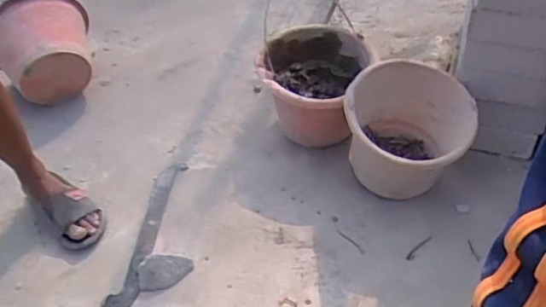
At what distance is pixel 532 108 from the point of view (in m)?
1.254

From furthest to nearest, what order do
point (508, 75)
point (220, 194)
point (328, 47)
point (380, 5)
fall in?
point (380, 5), point (328, 47), point (220, 194), point (508, 75)

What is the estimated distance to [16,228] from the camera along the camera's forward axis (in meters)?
1.303

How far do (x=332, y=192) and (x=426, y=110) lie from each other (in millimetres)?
288

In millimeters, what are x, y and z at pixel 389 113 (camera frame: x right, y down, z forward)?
(274, -93, 1339)

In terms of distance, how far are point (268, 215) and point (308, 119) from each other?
0.770 feet

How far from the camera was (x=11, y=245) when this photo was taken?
1254 mm

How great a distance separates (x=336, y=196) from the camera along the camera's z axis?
1305 mm

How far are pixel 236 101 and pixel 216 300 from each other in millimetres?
629

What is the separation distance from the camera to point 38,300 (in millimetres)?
1163

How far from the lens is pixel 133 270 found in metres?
1.182

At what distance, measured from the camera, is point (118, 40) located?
187.1cm

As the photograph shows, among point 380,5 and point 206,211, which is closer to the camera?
point 206,211

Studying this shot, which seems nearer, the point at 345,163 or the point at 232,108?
the point at 345,163

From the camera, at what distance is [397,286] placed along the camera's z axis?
44.54 inches

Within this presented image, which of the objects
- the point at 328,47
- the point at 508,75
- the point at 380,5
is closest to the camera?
the point at 508,75

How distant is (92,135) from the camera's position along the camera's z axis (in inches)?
59.37

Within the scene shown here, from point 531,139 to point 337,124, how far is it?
1.480 ft

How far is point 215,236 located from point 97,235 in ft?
0.820

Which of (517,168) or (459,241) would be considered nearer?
(459,241)

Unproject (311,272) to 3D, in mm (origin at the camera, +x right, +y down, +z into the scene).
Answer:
(79, 242, 1160)

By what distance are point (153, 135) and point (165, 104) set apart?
0.421 ft

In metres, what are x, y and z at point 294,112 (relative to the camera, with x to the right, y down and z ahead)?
(0.048, -0.092, 1.261)
